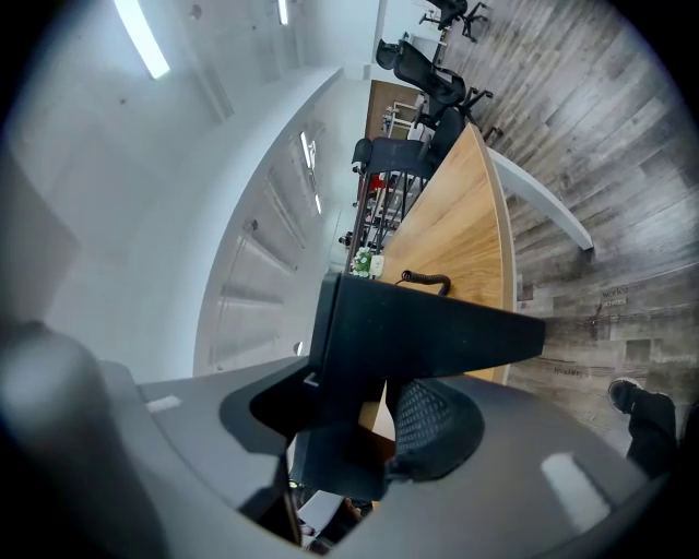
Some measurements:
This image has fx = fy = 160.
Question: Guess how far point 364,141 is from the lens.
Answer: 4.2 ft

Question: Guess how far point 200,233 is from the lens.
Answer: 4.1 ft

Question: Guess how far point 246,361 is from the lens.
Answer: 13.5 ft

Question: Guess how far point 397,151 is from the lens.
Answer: 3.9 ft

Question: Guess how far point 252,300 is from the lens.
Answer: 14.5 ft

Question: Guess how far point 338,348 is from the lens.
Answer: 0.2 ft

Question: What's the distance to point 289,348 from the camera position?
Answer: 19.5 ft

